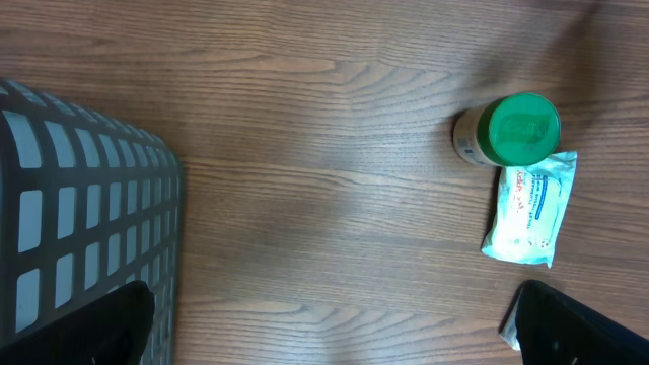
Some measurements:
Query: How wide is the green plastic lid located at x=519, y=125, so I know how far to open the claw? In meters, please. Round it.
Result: About 0.07m
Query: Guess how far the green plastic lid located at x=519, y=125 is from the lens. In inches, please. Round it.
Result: About 11in
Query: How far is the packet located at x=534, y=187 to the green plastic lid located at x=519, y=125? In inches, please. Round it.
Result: About 4in
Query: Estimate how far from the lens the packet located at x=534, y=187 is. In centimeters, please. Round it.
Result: About 35cm
